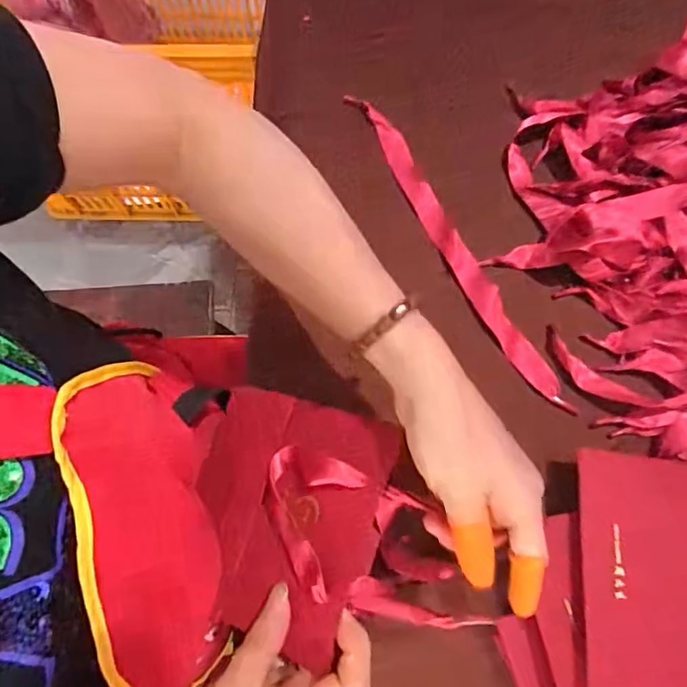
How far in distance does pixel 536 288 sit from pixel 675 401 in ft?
0.49

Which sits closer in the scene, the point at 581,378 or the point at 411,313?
the point at 411,313

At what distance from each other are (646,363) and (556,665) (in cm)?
21.1

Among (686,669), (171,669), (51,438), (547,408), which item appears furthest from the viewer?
(547,408)

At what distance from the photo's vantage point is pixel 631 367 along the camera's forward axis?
370 millimetres

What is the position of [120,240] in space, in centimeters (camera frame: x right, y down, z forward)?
(-45.4, -20.9, 102.1)

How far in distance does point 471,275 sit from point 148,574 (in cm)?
29.2

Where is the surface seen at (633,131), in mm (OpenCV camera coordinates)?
(222, -162, 385)

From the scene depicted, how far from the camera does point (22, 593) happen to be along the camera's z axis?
18.0cm

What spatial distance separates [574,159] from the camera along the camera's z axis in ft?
1.36

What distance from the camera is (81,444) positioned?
19.8 cm

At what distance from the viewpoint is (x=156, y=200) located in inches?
38.47

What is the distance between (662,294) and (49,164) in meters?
0.39

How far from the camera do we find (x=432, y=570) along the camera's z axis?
0.34m

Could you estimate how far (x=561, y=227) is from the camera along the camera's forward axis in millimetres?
382

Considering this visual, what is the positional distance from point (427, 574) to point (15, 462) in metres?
0.26

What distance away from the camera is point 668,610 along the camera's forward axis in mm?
297

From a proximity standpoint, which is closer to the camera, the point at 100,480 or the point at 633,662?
the point at 100,480

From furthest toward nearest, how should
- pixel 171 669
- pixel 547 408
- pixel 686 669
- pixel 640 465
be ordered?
1. pixel 547 408
2. pixel 640 465
3. pixel 686 669
4. pixel 171 669

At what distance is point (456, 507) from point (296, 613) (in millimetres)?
112

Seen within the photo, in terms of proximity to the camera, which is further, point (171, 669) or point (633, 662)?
point (633, 662)

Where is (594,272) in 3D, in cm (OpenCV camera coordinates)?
(18.9, -5.3, 37.9)

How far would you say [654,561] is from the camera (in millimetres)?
308
